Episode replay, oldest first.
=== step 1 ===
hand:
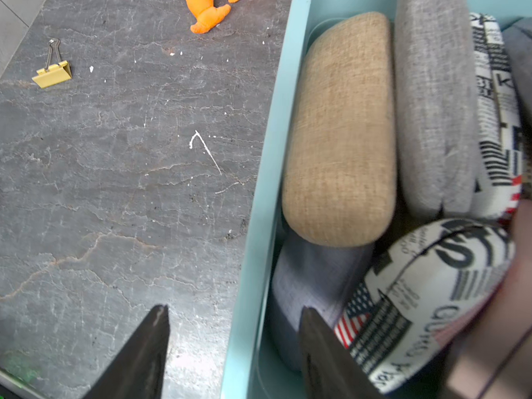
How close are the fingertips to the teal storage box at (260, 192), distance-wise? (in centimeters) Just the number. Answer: 6.9
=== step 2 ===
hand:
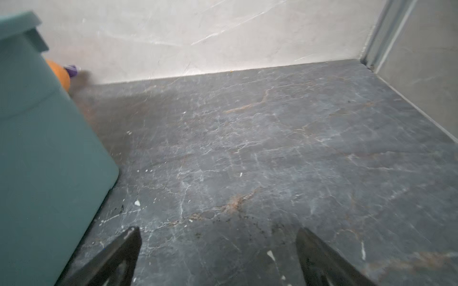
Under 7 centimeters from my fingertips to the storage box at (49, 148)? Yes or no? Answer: No.
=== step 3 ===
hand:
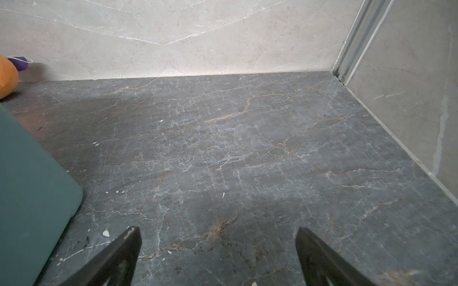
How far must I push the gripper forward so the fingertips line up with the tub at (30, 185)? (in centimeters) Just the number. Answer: 4.8
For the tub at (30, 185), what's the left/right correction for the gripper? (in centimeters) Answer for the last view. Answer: 17.1 to the left
